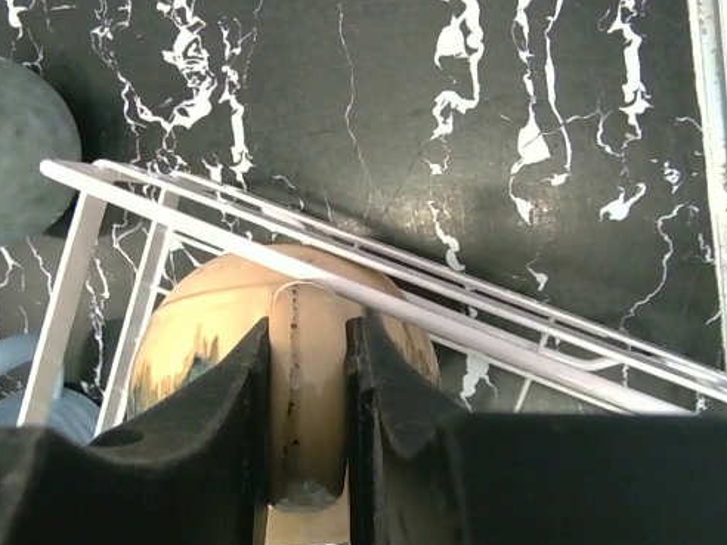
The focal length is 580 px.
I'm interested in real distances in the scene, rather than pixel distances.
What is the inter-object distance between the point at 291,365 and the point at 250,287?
4.2 centimetres

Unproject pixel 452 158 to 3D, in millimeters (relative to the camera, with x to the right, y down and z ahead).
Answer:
(43, -55, 279)

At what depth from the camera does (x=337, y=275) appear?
0.151 meters

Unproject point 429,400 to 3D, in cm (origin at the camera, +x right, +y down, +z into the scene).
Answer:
(1.0, 2.0, 9.0)

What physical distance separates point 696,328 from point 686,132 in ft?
0.289

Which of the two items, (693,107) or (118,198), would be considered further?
(693,107)

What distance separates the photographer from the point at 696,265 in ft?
0.860

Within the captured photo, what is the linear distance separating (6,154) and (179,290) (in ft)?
0.471

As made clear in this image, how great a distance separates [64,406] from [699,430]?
33.6 cm

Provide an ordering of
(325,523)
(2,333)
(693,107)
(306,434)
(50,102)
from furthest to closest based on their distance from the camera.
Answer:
(2,333) > (50,102) > (693,107) > (325,523) > (306,434)

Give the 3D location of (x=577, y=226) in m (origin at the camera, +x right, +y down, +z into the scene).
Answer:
(0.099, -0.021, 0.271)

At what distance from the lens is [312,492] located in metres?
0.121

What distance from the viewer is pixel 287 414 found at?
11.8 cm

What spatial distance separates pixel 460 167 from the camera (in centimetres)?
27.9

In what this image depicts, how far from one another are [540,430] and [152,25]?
32.8 cm

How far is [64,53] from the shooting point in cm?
31.5

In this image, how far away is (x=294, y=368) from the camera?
0.401 ft

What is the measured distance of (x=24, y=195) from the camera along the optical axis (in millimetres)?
265

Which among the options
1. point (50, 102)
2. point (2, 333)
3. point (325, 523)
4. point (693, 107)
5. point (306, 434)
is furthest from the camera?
point (2, 333)

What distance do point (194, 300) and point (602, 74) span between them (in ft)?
0.687

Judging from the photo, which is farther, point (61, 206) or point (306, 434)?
point (61, 206)

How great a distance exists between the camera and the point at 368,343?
0.120 m

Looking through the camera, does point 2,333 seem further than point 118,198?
Yes
